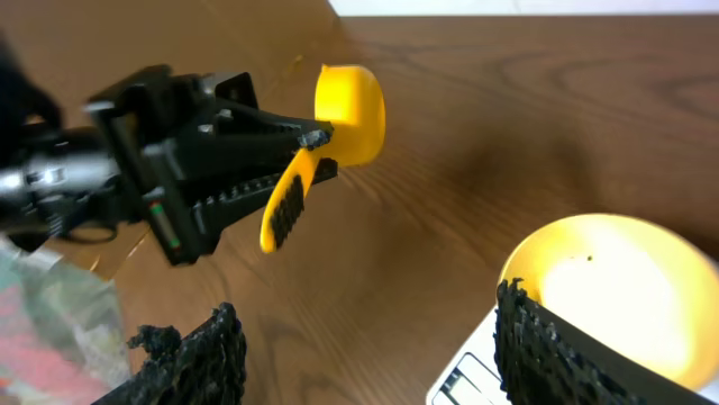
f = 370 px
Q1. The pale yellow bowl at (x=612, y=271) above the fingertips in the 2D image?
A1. Yes

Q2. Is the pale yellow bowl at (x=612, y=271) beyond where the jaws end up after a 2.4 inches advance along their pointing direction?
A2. Yes

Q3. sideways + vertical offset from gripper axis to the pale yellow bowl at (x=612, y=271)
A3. Right: 178 millimeters and down: 78 millimeters

